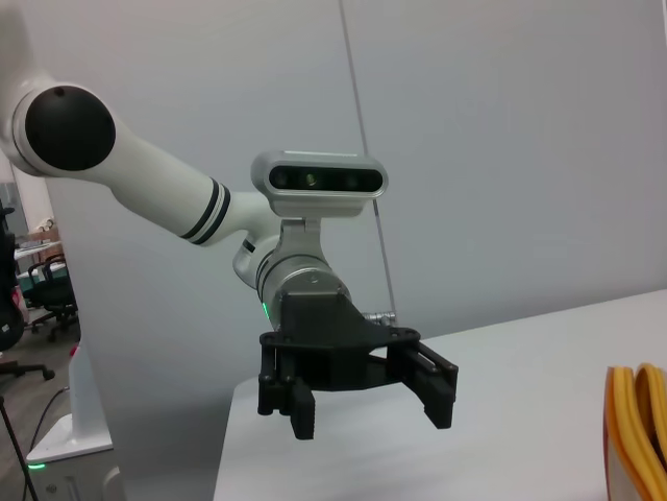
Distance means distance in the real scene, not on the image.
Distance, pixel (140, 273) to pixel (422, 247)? Approximately 404 mm.
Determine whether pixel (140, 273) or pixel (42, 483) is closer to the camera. Pixel (140, 273).
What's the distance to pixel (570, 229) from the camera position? Approximately 934 mm.
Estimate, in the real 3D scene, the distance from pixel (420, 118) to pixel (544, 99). Approximately 178 mm.
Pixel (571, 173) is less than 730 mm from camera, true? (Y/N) N.
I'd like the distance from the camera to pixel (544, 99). Approximately 901 mm.
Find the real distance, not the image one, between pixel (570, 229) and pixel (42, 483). Approximately 1667 mm.
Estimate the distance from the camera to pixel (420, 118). Approximately 892 mm.
